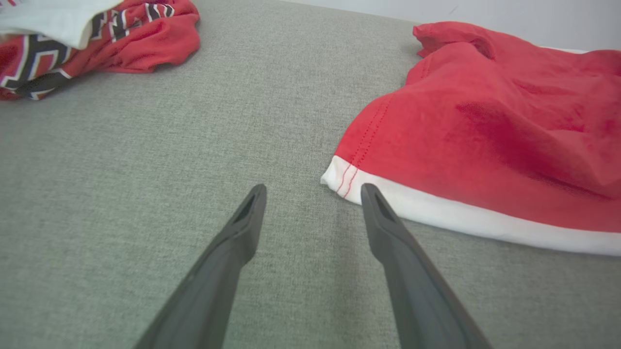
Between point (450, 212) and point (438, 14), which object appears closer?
point (450, 212)

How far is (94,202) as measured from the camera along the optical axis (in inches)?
4.77

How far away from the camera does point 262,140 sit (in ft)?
0.506

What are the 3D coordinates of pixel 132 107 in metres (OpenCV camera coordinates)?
(-0.127, -0.055, 0.160)

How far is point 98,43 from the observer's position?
0.160 metres

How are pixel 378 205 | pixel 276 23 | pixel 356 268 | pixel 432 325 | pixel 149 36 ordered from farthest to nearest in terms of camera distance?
pixel 276 23, pixel 149 36, pixel 356 268, pixel 378 205, pixel 432 325

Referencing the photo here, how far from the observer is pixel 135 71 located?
179 millimetres

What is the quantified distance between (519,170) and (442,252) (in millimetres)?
76

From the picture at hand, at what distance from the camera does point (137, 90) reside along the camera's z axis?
17.0 centimetres

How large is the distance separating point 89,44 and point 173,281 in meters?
0.180

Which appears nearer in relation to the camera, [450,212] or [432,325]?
[432,325]

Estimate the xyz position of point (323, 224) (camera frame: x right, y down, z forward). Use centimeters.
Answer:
(0.6, 2.1, 12.8)

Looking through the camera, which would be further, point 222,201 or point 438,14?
point 438,14

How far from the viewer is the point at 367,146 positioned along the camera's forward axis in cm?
14.6

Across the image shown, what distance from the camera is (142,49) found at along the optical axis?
0.170 meters

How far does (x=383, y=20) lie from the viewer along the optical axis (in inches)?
12.42

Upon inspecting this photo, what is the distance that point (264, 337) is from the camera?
9.9 cm

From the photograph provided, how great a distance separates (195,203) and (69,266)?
0.206ft

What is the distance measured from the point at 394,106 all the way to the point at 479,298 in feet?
0.378

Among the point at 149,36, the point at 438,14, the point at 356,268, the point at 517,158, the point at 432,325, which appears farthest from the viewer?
the point at 438,14

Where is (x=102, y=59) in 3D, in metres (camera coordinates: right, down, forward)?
(-0.160, -0.095, 0.168)

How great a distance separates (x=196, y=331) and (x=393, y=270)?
58mm

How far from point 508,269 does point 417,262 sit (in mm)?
97
